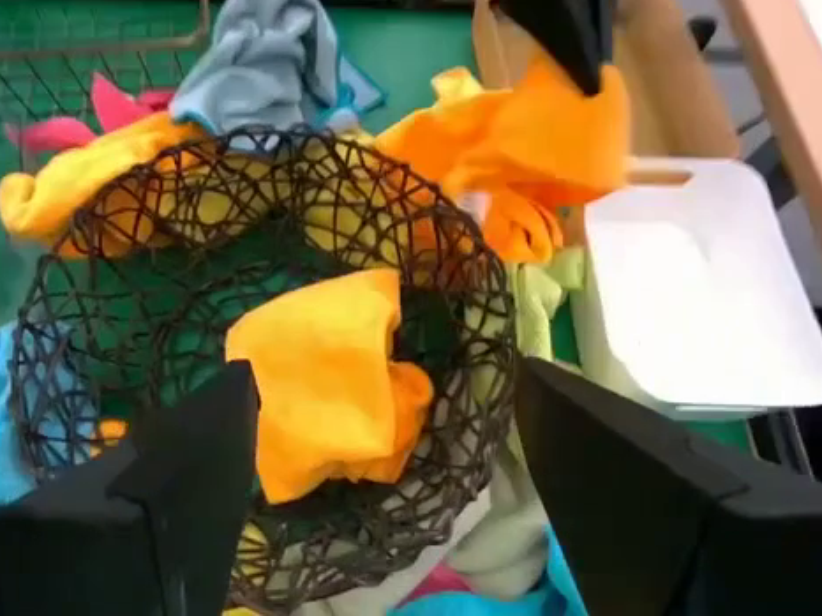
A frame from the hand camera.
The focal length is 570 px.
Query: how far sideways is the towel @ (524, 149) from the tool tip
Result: Right by 10.7 centimetres
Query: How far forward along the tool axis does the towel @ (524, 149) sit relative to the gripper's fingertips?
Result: 25.7 centimetres
